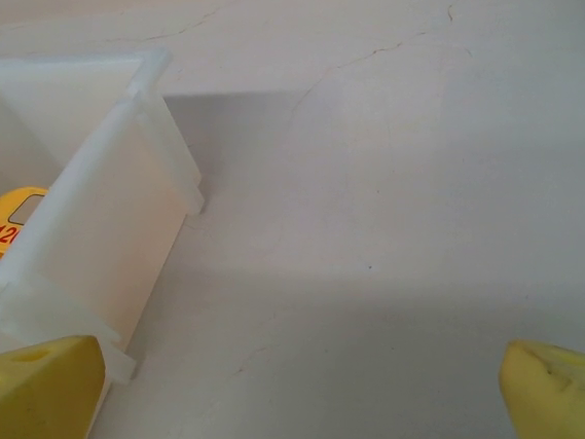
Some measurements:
Estimate how far from the lens the spot at x=140, y=213 is. Round it. -> around 18 centimeters
Need to know if the spot at x=197, y=64 is further from the camera than the spot at x=426, y=266. (yes/no) -> yes
So is the spot at x=467, y=339 further from the camera than 10 centimeters, would you say? (yes/no) -> yes
What's the range from the camera to the spot at x=418, y=328? Round it. -> around 16 centimeters
Camera distance of the spot at x=416, y=156? Round it. -> around 22 centimeters
Is the spot at x=163, y=123 less than 10 centimeters from the camera? (yes/no) -> no
Q: distance between the spot at x=163, y=123 and the spot at x=467, y=339? Round it. -> around 16 centimeters
